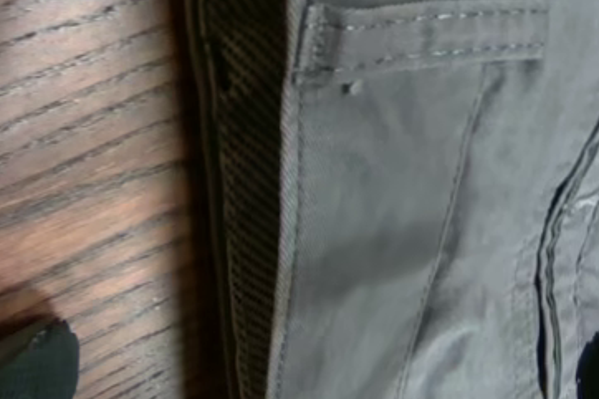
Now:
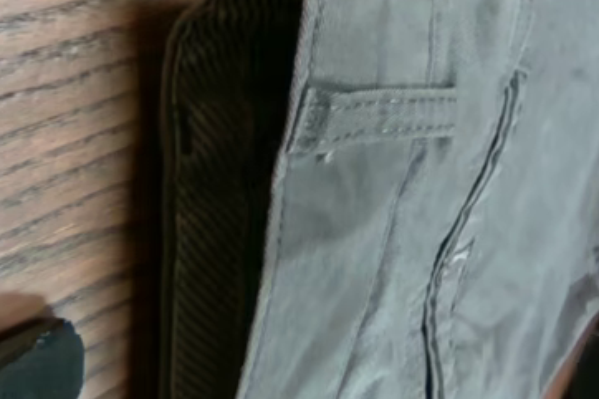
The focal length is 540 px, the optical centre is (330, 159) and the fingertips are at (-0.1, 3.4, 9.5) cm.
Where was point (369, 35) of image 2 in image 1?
out of view
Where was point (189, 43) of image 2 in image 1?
out of view
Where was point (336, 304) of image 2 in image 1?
[393, 253]
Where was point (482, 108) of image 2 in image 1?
[595, 21]
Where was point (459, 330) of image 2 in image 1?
[588, 285]
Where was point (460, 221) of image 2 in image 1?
[584, 160]
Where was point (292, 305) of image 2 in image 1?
[329, 254]
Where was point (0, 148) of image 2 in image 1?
[28, 89]
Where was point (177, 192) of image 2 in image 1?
[218, 130]
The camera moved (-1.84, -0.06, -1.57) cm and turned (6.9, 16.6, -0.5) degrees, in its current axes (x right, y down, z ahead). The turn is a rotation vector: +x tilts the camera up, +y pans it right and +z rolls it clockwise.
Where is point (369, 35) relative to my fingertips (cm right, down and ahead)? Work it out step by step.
Same point in image 1: out of view, so can't triangulate
Estimated depth ≈ 9.0 cm
Right of the camera = (x - centre x) × depth / focal length = (369 - 330) × 9.0 / 540 = 0.7 cm
Down from the camera = (y - centre y) × depth / focal length = (35 - 159) × 9.0 / 540 = -2.1 cm
From the fingertips = (right, down, depth) - fingertips = (0.7, -2.1, 9.0) - (-0.1, 3.4, 9.5) = (0.8, -5.5, -0.5) cm
Would closing now pinch that exact spot? no
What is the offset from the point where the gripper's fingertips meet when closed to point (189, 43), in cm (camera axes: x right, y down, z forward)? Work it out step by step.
Same point in image 1: out of view, so can't triangulate
Estimated depth ≈ 9.3 cm
Right of the camera = (x - centre x) × depth / focal length = (189 - 330) × 9.3 / 540 = -2.4 cm
Down from the camera = (y - centre y) × depth / focal length = (43 - 159) × 9.3 / 540 = -2.0 cm
From the fingertips = (right, down, depth) - fingertips = (-2.4, -2.0, 9.3) - (-0.1, 3.4, 9.5) = (-2.3, -5.4, -0.2) cm
Would closing now pinch that exact spot? no
